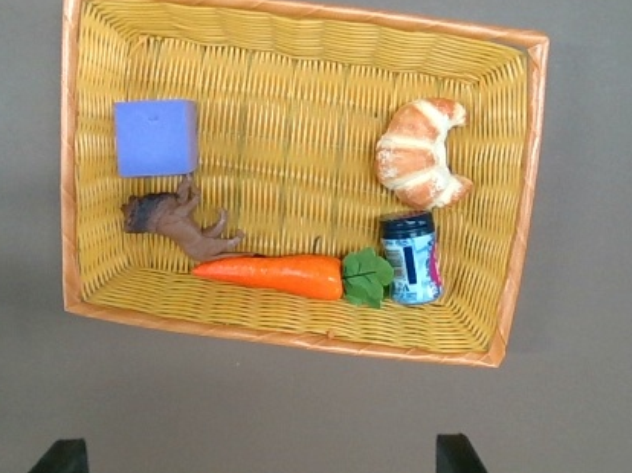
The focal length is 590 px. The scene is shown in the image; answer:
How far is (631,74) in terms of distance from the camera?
0.53 metres

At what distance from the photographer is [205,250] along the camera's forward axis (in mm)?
546

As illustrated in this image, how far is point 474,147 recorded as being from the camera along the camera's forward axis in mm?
541

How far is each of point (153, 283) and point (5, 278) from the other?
0.518 feet

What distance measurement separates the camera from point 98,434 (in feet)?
1.99

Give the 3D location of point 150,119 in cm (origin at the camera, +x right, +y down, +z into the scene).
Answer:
(-13.8, -9.7, 48.6)

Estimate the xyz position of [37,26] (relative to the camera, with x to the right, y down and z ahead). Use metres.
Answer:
(-0.257, -0.194, 0.534)

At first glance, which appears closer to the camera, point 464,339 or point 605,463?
point 464,339

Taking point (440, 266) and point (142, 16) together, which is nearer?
point (142, 16)

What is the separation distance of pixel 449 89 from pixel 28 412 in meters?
0.53

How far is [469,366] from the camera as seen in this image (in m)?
0.59

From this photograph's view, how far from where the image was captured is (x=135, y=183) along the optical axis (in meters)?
0.55

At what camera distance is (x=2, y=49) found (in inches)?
21.18

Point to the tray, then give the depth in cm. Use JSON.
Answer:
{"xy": [515, 196], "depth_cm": 50.8}

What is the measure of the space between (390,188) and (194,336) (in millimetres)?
242

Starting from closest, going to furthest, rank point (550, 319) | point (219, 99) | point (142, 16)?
point (142, 16), point (219, 99), point (550, 319)

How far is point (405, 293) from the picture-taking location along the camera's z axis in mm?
530

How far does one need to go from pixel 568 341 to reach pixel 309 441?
10.88 inches
